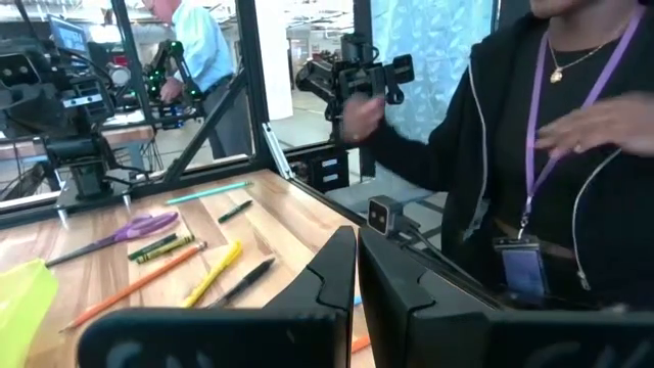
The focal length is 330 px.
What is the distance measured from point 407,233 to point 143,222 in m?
0.439

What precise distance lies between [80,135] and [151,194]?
16.9 cm

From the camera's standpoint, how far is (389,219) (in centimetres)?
44.4

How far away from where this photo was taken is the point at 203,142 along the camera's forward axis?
71.4cm

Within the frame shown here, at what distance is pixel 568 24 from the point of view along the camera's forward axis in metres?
0.398

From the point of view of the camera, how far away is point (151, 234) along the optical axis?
1.737ft

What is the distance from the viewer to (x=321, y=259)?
80 mm

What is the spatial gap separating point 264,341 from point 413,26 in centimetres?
235.6

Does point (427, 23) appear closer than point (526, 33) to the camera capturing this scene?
No

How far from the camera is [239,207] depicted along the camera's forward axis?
596 millimetres

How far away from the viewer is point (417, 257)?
0.418 metres

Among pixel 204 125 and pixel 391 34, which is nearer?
pixel 204 125

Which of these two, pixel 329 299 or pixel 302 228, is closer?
pixel 329 299

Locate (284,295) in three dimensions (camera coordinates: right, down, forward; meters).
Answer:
(-0.009, 0.021, 0.063)

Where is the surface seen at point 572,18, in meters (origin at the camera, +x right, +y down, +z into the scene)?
(0.291, -0.201, 0.392)

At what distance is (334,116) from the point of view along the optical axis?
889mm

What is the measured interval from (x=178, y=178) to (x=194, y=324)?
752 millimetres

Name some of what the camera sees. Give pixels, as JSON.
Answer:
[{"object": "person", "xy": [552, 153]}]
